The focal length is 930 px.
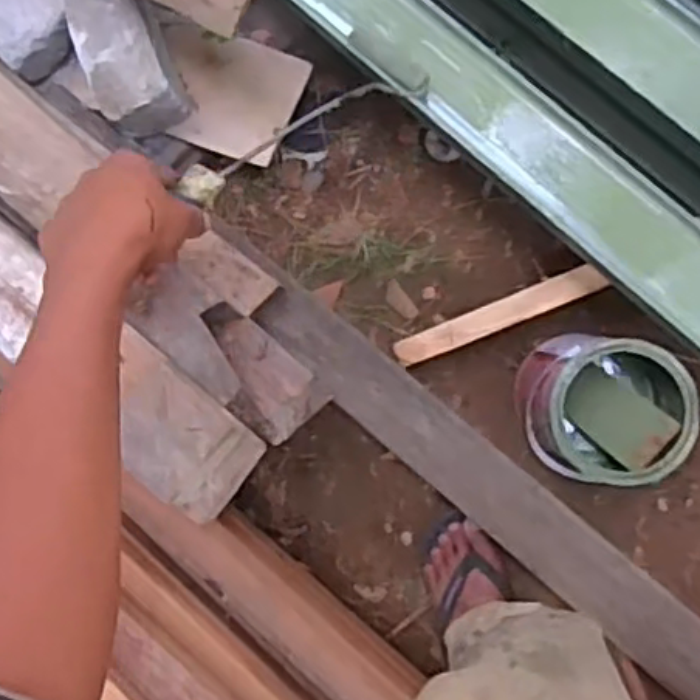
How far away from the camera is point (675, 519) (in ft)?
4.32

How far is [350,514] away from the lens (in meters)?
1.32

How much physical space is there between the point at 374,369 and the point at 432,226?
0.792ft

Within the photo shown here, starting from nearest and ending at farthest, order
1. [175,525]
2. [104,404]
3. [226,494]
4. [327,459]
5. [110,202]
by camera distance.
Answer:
[104,404] < [110,202] < [226,494] < [175,525] < [327,459]

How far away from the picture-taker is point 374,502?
1313mm

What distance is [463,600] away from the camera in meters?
1.28

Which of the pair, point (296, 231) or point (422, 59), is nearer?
point (422, 59)

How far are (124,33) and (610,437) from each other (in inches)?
31.48

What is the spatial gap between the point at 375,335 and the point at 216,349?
33.0 centimetres

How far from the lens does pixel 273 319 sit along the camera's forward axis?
123.1 cm

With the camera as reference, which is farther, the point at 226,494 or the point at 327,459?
the point at 327,459

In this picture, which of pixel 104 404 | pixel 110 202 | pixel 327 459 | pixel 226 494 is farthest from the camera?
pixel 327 459

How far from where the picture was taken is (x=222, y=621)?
118.4cm

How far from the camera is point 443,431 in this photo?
121.9 centimetres

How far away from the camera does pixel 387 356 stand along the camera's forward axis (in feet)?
4.15

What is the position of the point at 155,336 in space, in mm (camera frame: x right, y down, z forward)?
(-224, -16, 1048)

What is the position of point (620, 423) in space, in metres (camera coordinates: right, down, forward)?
(0.329, 0.087, 1.204)

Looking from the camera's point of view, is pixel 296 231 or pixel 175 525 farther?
pixel 296 231

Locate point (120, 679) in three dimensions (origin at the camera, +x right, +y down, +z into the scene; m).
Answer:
(-0.273, 0.385, 1.098)

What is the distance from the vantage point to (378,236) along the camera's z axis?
4.392 ft

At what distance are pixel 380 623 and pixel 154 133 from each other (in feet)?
2.42

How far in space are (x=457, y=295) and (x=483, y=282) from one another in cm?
4.0

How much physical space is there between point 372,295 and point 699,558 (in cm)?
55.3
